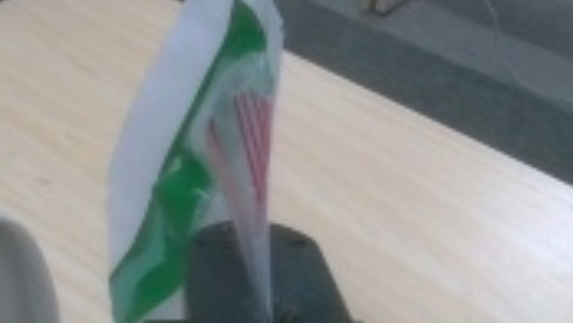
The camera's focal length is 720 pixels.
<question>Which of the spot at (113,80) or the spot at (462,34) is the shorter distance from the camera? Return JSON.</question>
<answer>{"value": "spot at (113,80)"}</answer>
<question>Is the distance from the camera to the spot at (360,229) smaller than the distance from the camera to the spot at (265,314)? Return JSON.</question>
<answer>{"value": false}</answer>
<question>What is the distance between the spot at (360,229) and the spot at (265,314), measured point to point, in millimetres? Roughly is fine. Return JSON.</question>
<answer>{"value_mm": 312}</answer>
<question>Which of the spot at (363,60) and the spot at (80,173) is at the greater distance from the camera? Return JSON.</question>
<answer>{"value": "spot at (363,60)"}</answer>
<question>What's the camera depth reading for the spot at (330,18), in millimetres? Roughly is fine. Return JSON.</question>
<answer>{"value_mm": 1815}</answer>
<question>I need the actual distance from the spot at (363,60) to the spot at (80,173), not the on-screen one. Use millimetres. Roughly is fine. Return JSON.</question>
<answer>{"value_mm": 1335}</answer>
